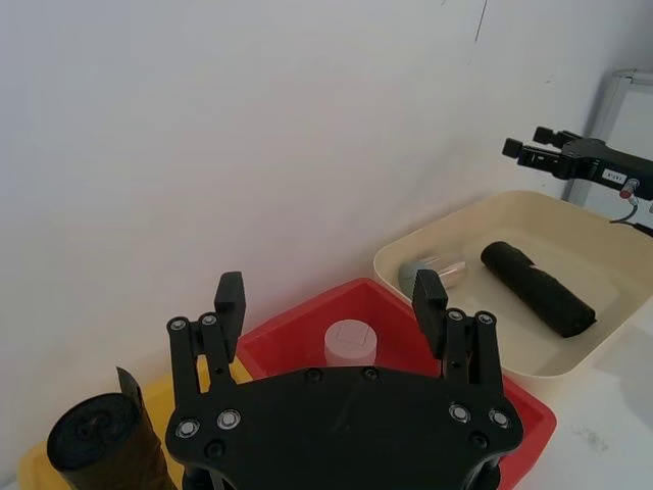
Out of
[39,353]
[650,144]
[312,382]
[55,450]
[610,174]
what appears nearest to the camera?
[312,382]

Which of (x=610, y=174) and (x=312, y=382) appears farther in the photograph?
(x=610, y=174)

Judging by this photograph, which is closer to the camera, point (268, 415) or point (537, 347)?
point (268, 415)

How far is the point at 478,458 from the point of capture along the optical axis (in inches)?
3.73

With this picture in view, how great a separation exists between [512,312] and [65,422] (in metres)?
0.536

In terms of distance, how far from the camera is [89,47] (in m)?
0.257

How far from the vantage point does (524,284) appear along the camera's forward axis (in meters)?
0.568

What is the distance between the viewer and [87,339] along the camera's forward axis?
345 mm

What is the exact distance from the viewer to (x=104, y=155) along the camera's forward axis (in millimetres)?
291

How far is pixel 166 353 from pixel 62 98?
251 mm

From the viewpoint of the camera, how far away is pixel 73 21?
247 millimetres

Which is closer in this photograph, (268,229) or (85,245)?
(85,245)

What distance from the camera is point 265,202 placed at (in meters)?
0.401

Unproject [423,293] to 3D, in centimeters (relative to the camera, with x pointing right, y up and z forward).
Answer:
(4.0, -1.9, 16.2)

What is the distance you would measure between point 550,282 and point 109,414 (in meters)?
0.545

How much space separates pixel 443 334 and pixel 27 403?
0.362 metres

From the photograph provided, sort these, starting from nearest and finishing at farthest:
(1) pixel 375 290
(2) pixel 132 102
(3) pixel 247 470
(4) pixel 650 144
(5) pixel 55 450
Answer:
(3) pixel 247 470, (5) pixel 55 450, (2) pixel 132 102, (1) pixel 375 290, (4) pixel 650 144

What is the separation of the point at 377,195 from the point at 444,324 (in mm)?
366

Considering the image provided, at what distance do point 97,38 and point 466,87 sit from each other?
42.8 cm

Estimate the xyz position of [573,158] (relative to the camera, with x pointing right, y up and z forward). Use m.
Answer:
(0.241, 0.085, 0.386)

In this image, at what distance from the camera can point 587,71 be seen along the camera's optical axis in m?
0.722

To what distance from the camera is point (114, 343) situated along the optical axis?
0.363 metres

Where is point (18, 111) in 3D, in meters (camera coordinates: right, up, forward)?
(-0.193, 0.085, 0.250)
